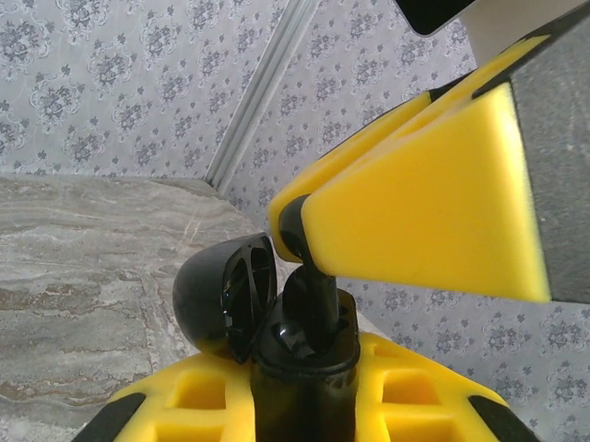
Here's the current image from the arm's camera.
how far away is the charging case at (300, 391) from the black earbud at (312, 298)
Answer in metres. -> I'd say 0.018 metres.
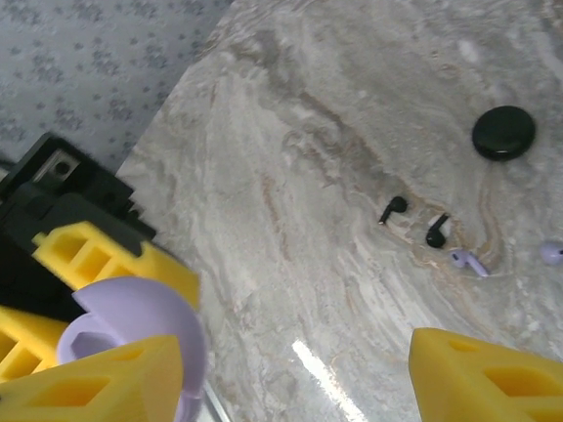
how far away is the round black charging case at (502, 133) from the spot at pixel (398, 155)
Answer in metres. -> I'd say 0.098 metres.
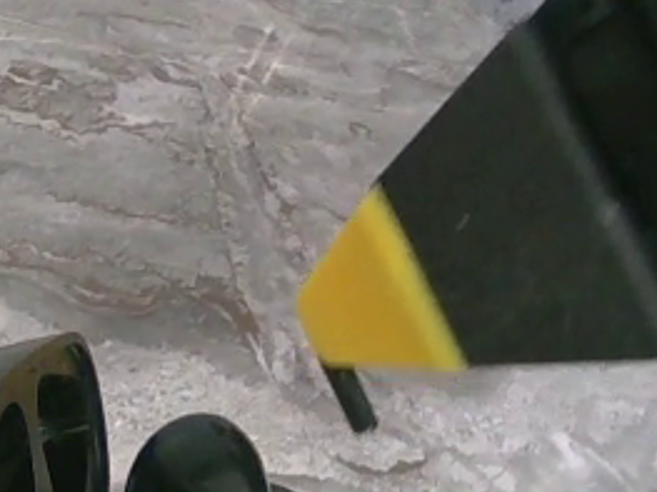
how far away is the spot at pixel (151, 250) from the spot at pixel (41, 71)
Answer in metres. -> I'd say 0.108 metres.
